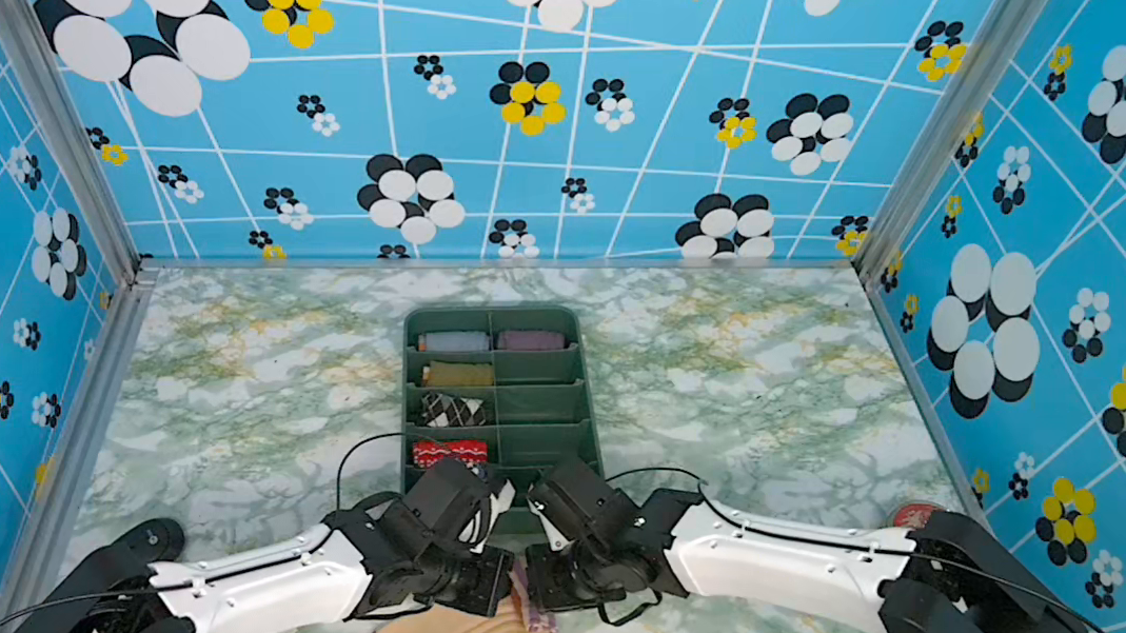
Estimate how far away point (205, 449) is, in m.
1.020
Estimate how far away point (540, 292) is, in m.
1.192
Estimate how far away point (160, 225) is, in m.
1.210
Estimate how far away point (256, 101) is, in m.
1.056
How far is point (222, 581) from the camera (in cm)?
51.2
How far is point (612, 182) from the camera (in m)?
1.162
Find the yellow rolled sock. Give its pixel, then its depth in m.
(441, 374), 1.010 m
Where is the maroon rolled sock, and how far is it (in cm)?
(511, 340), 105.4 cm
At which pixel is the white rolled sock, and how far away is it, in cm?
(446, 340), 105.3 cm
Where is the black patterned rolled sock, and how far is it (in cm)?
(445, 411), 97.7 cm
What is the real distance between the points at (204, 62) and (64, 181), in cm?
27.9
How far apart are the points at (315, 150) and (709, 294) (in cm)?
62.8
